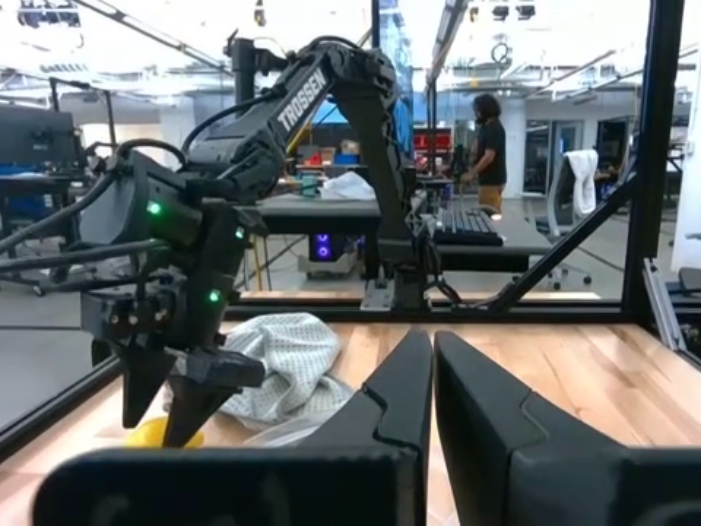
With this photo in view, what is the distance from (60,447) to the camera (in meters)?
0.473

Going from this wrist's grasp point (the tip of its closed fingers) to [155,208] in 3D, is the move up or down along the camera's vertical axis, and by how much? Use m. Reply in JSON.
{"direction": "up", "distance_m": 0.059}

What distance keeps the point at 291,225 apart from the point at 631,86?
4.425m

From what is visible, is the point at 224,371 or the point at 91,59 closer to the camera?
the point at 224,371

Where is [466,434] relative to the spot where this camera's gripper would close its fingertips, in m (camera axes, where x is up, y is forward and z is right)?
(-0.007, -0.034, 0.000)

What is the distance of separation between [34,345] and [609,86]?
16.224 ft

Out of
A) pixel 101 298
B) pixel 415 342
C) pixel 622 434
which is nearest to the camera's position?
pixel 415 342

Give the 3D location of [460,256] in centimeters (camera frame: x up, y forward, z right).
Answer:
(1.5, 106.4, 25.2)

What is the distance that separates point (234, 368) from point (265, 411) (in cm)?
13.8

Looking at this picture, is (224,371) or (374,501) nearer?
(374,501)

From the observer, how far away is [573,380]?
0.565 meters

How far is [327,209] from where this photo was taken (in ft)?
3.827

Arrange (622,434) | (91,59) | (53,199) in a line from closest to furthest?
1. (622,434)
2. (53,199)
3. (91,59)

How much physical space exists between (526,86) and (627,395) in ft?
14.725

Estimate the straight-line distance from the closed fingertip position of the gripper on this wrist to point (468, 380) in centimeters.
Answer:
3.1

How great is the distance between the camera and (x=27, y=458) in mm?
459

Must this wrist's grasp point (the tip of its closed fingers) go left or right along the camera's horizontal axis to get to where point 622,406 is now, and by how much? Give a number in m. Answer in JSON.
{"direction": "right", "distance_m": 0.284}

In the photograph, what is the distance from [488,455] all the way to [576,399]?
53.0 centimetres

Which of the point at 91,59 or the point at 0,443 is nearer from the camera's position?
the point at 0,443

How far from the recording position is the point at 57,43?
4869mm

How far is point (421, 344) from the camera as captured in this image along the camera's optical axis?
96mm

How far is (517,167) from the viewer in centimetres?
456.5

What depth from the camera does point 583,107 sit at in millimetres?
4346

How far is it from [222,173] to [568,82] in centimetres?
480.4

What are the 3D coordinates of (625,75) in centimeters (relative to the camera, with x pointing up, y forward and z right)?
(175.2, 419.9, 256.5)

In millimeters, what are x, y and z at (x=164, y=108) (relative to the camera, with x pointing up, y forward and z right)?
(1585, 5023, -1903)

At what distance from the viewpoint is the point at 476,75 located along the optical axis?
4405 millimetres
